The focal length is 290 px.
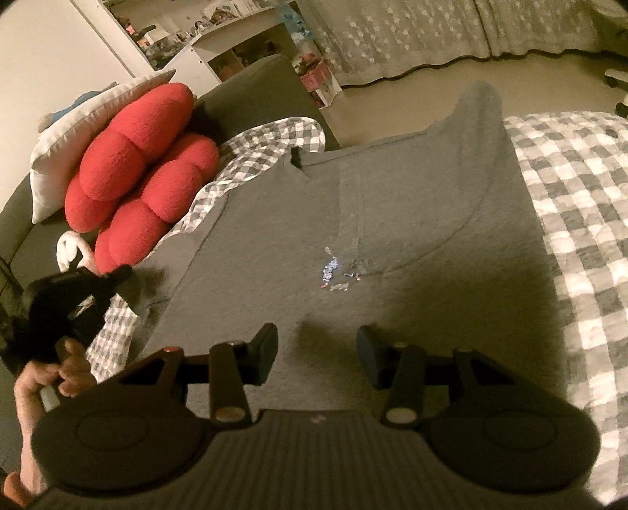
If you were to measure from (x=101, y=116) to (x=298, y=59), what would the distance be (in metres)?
1.45

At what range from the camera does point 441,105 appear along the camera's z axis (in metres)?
1.04

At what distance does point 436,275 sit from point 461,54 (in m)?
1.68

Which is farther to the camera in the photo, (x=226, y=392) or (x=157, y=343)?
(x=157, y=343)

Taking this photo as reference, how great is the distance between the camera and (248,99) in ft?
1.62

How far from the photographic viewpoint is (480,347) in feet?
0.40

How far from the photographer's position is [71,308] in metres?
0.20

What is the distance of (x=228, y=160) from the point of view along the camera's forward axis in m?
0.58

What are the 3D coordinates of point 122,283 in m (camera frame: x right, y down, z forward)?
(-0.218, 0.027, 0.276)

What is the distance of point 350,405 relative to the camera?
5.56 inches

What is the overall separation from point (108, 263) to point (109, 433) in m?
0.54

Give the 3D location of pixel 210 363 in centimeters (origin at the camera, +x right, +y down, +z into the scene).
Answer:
(-3.2, 3.1, 7.9)

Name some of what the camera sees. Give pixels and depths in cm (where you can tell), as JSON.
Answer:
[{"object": "cushion", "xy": [137, 177], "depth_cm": 43.5}, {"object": "checked blanket", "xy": [581, 204]}, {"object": "white pillow", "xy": [83, 130], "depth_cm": 36.3}, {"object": "grey T-shirt", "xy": [373, 220], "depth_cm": 20.7}]

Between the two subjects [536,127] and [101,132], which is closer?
[536,127]

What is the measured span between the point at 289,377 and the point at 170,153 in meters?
0.48

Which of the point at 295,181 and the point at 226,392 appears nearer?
the point at 226,392

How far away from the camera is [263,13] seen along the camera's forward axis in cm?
103.4

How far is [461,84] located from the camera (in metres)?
1.08
